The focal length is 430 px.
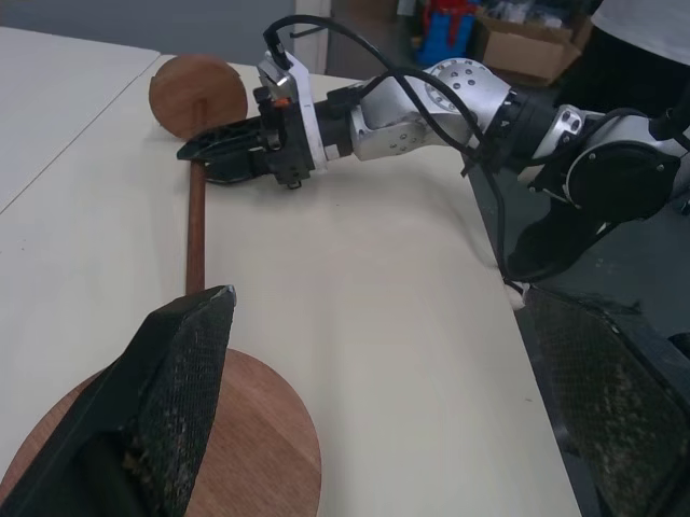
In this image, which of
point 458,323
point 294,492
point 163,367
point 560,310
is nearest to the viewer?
point 163,367

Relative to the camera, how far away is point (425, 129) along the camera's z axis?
0.333 meters

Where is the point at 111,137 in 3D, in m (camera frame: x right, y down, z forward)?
(-0.224, -0.118, 0.404)

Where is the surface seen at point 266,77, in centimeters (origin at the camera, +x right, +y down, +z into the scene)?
(-5.8, -13.6, 31.5)

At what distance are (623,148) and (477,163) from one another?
9.9 centimetres

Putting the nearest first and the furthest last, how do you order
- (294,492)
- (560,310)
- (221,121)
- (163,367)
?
1. (163,367)
2. (560,310)
3. (294,492)
4. (221,121)

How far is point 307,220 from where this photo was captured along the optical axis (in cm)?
35.4

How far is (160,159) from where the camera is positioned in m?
0.386

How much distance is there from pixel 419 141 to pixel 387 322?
152 millimetres

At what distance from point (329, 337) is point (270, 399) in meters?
0.060

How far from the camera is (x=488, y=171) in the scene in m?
0.339

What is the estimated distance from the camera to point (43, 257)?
0.946 feet

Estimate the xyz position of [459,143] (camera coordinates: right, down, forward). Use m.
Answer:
(0.089, -0.091, 0.331)

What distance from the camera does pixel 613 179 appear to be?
29.9 cm

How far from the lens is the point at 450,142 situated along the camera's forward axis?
327 millimetres

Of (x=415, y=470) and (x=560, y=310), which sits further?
(x=415, y=470)

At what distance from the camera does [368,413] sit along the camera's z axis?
0.787 ft

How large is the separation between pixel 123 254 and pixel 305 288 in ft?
0.431

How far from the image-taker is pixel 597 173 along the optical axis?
301mm

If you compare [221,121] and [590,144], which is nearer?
[590,144]

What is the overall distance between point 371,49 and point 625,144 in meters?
0.188

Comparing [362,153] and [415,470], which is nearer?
[415,470]

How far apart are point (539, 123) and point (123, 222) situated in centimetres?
32.2
